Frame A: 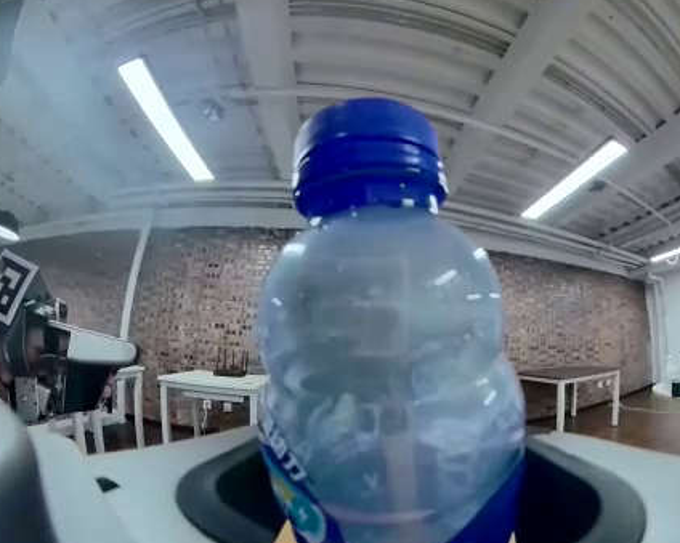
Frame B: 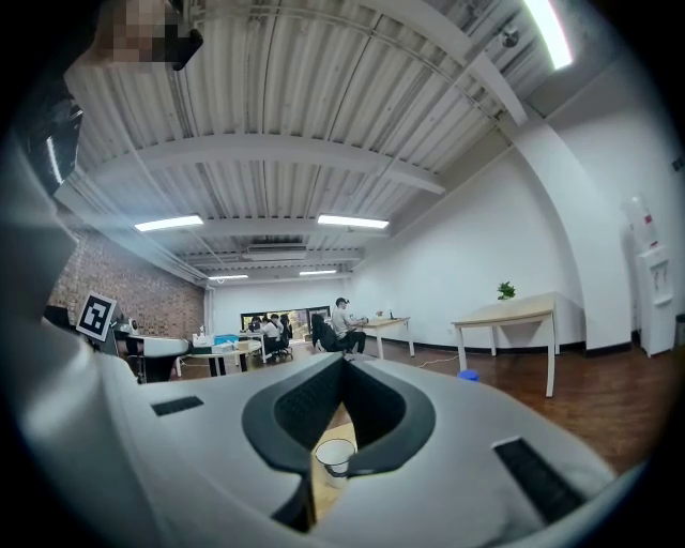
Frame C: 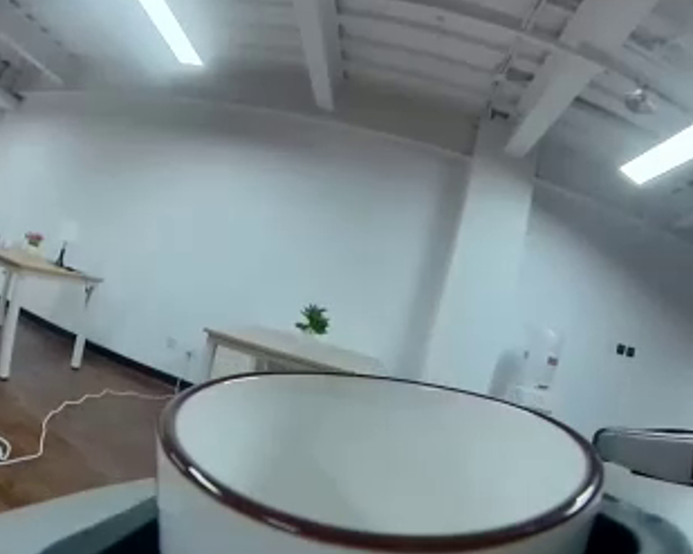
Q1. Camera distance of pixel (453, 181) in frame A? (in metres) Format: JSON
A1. {"result_m": 2.15}

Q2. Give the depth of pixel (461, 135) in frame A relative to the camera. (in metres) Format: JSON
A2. {"result_m": 1.84}

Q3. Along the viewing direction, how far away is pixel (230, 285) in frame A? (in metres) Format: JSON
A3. {"result_m": 2.64}

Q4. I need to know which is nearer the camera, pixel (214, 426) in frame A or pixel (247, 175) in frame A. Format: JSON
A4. {"result": "pixel (214, 426) in frame A"}

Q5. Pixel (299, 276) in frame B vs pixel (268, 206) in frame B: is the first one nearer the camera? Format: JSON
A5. {"result": false}

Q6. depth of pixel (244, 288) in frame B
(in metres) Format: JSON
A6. {"result_m": 4.63}

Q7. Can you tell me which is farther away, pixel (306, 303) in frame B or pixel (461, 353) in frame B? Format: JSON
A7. {"result": "pixel (306, 303) in frame B"}

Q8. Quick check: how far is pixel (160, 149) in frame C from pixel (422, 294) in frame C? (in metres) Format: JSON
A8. {"result_m": 2.66}

